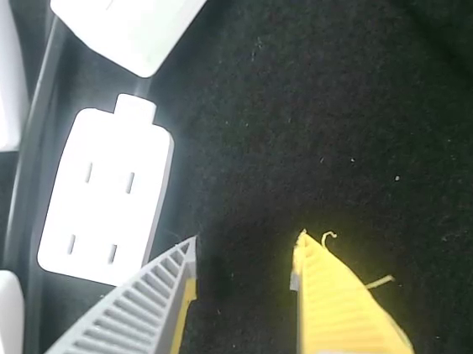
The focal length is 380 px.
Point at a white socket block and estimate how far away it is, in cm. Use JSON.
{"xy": [111, 182], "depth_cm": 10.8}
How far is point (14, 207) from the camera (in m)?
0.117
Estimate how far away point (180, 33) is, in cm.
10.8
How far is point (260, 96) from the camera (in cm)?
13.2
